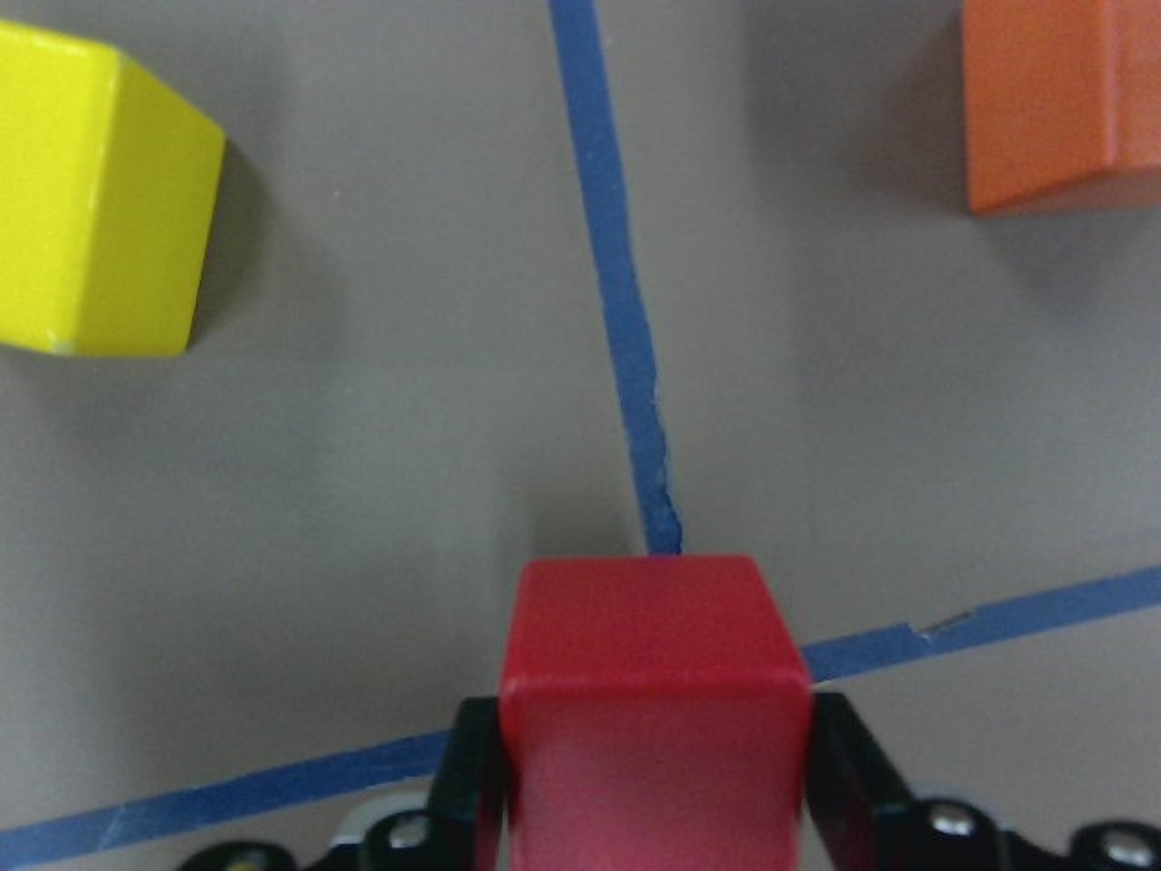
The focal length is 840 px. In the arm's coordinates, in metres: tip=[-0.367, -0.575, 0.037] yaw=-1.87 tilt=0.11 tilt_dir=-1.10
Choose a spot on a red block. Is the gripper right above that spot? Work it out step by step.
Red block: pixel (655, 708)
Going straight down, the gripper lands at: (650, 740)
Offset right in the image ~ -0.003 m
Offset up in the image ~ 0.016 m
Image right, in the arm's axes = (cos(yaw), sin(yaw)) = (cos(-1.87), sin(-1.87)) = (-0.295, -0.956)
Image up, in the arm's axes = (-sin(yaw), cos(yaw)) = (0.956, -0.295)
Move = offset right * image right + offset up * image up = -0.003 * (-0.295, -0.956) + 0.016 * (0.956, -0.295) = (0.016, -0.002) m
Goal = tip + move = (-0.367, -0.575) + (0.016, -0.002) = (-0.351, -0.577) m
Length of the move = sqrt(0.016**2 + (-0.002)**2) = 0.016 m
Lined up (within 0.02 m)? 0.016 < 0.02, so yes
